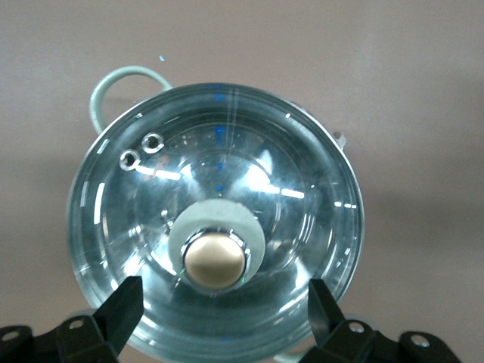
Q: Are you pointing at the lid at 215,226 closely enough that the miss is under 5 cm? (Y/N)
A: Y
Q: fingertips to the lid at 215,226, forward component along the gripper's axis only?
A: 28 mm
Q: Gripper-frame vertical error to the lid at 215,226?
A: up by 33 mm
